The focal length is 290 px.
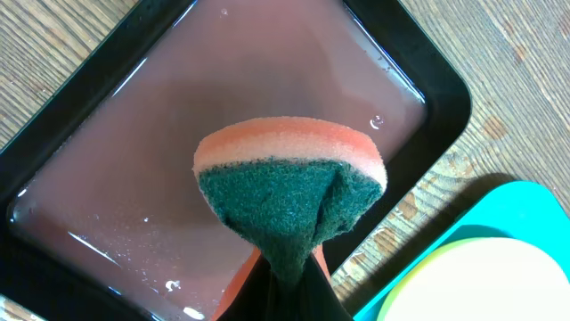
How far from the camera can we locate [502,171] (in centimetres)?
24.5

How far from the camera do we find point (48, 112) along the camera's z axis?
0.486ft

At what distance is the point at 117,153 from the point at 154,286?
97mm

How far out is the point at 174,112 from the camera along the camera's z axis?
190 mm

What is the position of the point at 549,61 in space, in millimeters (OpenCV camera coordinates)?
(218, -83, 237)

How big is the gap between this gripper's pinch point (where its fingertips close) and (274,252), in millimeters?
24

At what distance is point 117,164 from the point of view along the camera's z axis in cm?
18.8

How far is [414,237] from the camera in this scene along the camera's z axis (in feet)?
0.789

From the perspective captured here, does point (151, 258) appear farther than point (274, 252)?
Yes

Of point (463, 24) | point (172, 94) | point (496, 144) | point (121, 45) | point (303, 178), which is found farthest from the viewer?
point (496, 144)

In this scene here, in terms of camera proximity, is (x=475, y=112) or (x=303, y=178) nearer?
(x=303, y=178)

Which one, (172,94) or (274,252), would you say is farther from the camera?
(172,94)

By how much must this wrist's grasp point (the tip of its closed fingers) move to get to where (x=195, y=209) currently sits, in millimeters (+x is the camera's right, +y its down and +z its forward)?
(-63, 0, 107)

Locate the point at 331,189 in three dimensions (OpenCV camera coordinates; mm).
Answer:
(11, 7, 73)

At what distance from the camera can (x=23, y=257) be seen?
0.177 meters

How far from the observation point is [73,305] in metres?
0.175

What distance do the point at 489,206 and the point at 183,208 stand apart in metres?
0.246

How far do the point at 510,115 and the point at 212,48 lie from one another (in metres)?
0.243

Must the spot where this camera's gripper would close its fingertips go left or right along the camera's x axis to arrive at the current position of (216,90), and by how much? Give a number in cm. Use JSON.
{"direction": "left", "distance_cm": 4.5}

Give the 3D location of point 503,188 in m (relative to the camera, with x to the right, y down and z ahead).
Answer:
(0.178, 0.022, 0.235)

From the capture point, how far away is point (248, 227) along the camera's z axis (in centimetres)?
7.4

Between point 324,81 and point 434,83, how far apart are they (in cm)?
7.5

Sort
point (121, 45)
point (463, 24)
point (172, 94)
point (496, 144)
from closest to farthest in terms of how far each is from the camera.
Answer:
point (121, 45) < point (172, 94) < point (463, 24) < point (496, 144)

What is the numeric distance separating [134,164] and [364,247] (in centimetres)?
18.3

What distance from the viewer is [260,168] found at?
6.9cm

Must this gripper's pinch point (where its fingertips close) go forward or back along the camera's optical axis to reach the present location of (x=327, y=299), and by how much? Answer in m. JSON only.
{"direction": "back", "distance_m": 0.033}

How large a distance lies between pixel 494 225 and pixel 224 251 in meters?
0.227
